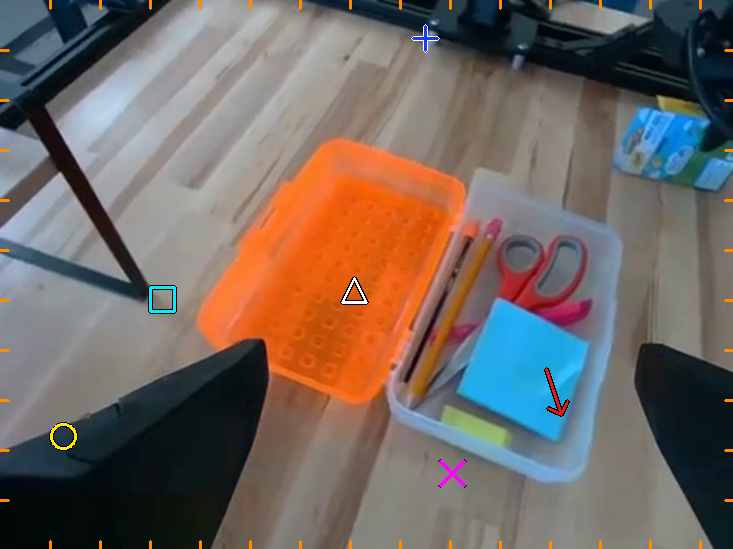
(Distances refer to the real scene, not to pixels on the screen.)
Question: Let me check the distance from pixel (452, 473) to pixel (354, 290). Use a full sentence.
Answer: From pixel (452, 473) to pixel (354, 290) it is 157 mm.

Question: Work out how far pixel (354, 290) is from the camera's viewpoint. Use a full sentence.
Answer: Relative to the camera, pixel (354, 290) sits at a depth of 405 mm.

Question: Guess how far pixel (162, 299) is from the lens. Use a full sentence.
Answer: Looking through the camera, pixel (162, 299) is about 399 mm away.

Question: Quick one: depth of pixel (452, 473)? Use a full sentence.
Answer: The camera is separated from pixel (452, 473) by 327 mm.

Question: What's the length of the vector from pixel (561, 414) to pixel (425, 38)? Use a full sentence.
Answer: The Euclidean distance from pixel (561, 414) to pixel (425, 38) measures 485 mm.

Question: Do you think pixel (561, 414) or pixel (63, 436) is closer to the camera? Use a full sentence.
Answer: Weighing pixel (561, 414) against pixel (63, 436) for camera distance, the nearer is pixel (63, 436).

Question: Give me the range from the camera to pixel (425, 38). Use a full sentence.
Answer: The distance from the camera to pixel (425, 38) is 619 mm.

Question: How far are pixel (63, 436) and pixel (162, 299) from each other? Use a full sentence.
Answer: Measured in 3D, the distance from pixel (63, 436) to pixel (162, 299) is 350 mm.

